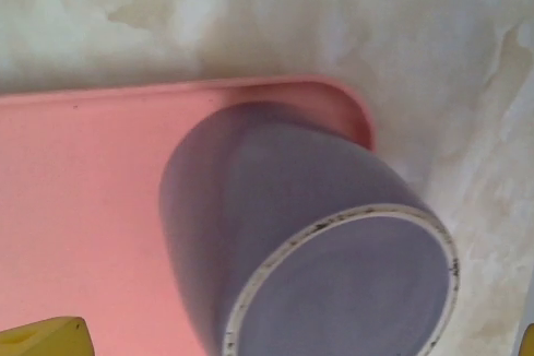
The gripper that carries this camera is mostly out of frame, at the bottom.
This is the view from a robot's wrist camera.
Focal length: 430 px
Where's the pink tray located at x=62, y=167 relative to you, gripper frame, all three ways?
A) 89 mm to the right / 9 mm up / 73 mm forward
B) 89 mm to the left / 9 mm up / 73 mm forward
B
